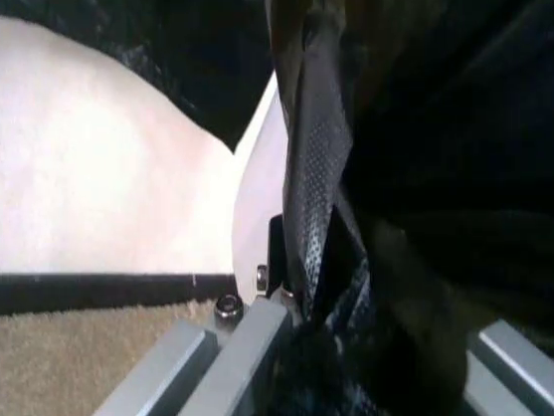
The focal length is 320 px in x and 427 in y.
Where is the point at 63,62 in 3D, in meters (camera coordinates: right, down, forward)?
(-0.218, -0.111, 0.326)

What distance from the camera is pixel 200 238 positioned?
1.803ft

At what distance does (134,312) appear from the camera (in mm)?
538

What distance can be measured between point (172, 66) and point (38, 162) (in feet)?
0.56

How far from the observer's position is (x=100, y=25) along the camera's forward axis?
31.9 cm

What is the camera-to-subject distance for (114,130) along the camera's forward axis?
15.28 inches

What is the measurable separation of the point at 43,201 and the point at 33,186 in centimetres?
1.9

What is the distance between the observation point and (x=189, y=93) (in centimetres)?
37.2

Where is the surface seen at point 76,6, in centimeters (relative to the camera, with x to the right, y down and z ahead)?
(-18.7, -14.1, 29.8)

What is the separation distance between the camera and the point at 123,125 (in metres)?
0.39

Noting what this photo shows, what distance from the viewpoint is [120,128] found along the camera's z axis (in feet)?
1.28

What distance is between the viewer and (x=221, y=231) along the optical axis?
22.28 inches

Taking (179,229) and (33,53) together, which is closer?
(33,53)

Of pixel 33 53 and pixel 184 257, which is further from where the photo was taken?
pixel 184 257

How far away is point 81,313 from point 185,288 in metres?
0.17

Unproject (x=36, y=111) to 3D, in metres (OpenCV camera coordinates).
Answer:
(-0.252, -0.075, 0.335)

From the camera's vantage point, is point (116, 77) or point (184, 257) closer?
point (116, 77)

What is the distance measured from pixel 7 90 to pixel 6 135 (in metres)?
0.04

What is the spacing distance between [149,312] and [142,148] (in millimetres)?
239

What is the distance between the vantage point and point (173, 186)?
0.47 meters

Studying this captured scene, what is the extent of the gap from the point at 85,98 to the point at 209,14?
0.508ft
